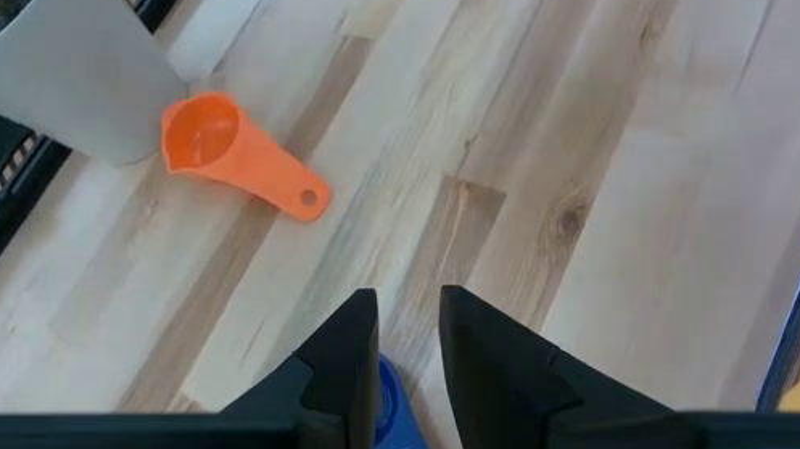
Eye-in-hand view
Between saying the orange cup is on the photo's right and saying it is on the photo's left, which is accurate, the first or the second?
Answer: the second
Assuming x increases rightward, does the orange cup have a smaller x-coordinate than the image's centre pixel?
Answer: yes
